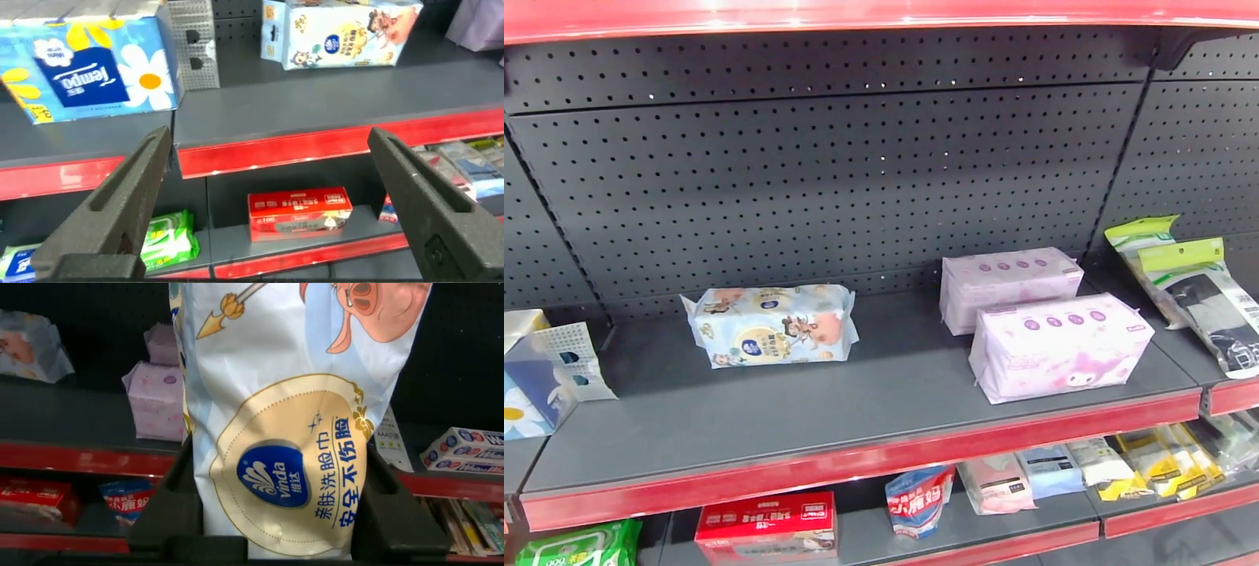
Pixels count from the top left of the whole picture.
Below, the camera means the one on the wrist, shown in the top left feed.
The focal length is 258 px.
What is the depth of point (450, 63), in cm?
47.6
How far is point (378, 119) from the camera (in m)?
0.36
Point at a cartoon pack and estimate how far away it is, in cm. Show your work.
Pixel: (341, 33)
Opposite edges: (262, 35), (408, 35)
Apparent size = 408 - 262 = 146 px
True size ≈ 24.5 cm
Distance = focal length × true size / apparent size = 258 × 24.5 / 146 = 43.3 cm
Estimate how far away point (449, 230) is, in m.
0.07
